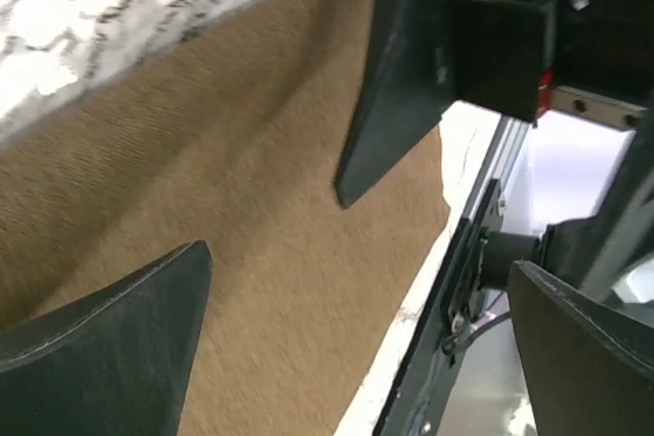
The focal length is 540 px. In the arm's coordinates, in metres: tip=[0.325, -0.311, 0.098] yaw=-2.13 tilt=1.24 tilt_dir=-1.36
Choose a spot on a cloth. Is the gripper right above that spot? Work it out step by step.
Cloth: pixel (215, 144)
Spot straight below the gripper: (155, 246)
Offset right in the image ~ 0.030 m
Offset up in the image ~ 0.033 m
Image right, in the arm's axes = (cos(yaw), sin(yaw)) = (cos(-2.13), sin(-2.13)) = (-0.531, -0.848)
Image up, in the arm's axes = (-sin(yaw), cos(yaw)) = (0.848, -0.531)
Move = offset right * image right + offset up * image up = 0.030 * (-0.531, -0.848) + 0.033 * (0.848, -0.531) = (0.012, -0.043) m
Goal = tip + move = (0.325, -0.311) + (0.012, -0.043) = (0.337, -0.354) m
Length of the move = sqrt(0.012**2 + (-0.043)**2) = 0.045 m
Lined up (within 0.02 m)? 0.045 >= 0.02, so no
